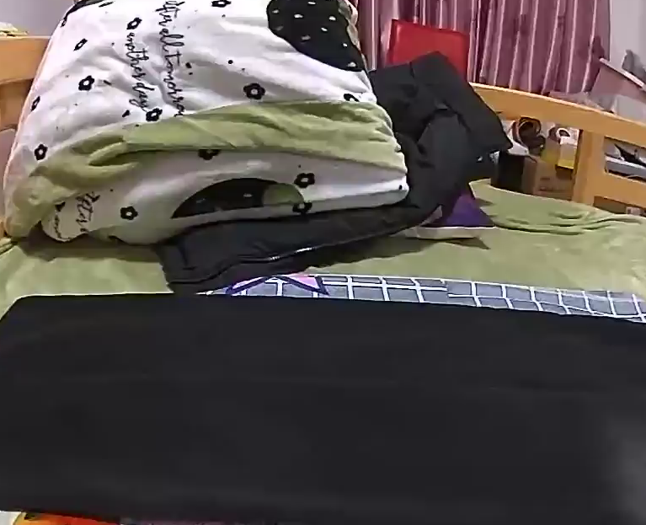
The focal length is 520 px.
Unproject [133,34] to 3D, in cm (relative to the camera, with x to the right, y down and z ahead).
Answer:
(-25.6, -34.8, 66.9)

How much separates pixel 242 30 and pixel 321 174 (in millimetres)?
229

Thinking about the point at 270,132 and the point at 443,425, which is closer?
the point at 443,425

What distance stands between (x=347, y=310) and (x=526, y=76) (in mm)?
2245

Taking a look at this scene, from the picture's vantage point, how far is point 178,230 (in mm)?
713

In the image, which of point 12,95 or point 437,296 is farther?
point 12,95

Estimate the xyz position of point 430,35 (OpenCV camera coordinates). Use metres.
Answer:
(0.476, -1.032, 2.125)

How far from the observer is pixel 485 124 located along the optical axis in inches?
33.67

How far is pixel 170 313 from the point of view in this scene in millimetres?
538

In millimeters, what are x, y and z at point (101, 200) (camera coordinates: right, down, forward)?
(-306, -101, 688)

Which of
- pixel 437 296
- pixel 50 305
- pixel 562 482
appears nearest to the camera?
pixel 562 482

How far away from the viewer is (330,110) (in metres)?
0.689

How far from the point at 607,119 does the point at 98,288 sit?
43.49 inches

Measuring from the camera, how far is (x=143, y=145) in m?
0.653

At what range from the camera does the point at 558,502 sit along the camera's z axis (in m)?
0.311

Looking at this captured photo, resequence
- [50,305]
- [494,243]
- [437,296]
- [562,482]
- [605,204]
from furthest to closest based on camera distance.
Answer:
[605,204] → [494,243] → [437,296] → [50,305] → [562,482]

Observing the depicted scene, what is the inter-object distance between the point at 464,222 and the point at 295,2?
42.8cm

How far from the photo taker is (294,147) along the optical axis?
0.668 m

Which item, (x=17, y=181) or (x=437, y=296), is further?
(x=17, y=181)

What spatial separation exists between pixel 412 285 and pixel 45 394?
447mm

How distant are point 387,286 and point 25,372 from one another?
0.428 metres

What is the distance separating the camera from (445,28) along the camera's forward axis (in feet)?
7.251

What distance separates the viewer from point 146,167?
670 mm
